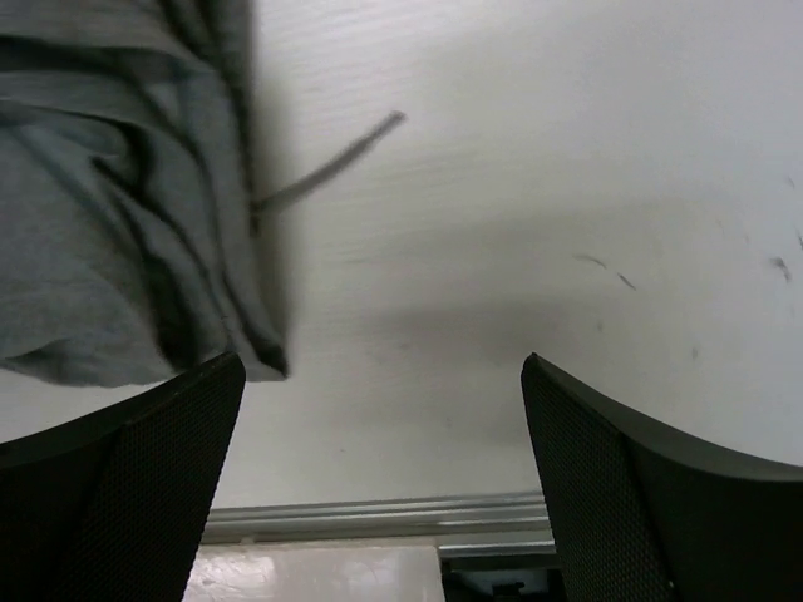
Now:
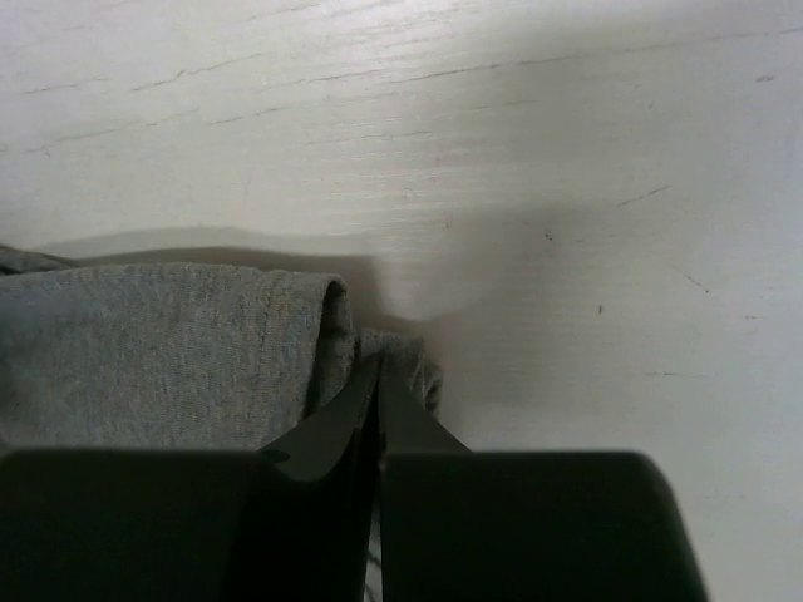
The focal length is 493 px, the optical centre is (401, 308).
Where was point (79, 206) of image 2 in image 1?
out of view
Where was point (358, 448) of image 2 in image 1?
on the gripper
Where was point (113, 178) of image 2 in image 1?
out of view
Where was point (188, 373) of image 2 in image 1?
out of view
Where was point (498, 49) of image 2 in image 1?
out of view
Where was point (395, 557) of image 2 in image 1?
on the gripper
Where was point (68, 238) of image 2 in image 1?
out of view
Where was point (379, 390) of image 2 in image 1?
on the gripper
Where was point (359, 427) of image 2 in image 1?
on the gripper
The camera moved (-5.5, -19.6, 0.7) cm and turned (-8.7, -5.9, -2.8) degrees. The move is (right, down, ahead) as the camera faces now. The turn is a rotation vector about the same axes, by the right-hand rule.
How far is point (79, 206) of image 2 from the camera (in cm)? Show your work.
Match in image 1: out of view, so can't triangulate
Depth by eye ≈ 16.4 cm
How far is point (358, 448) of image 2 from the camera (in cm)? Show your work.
Match in image 1: it moves with the camera, so can't triangulate
Depth by eye ≈ 8.1 cm
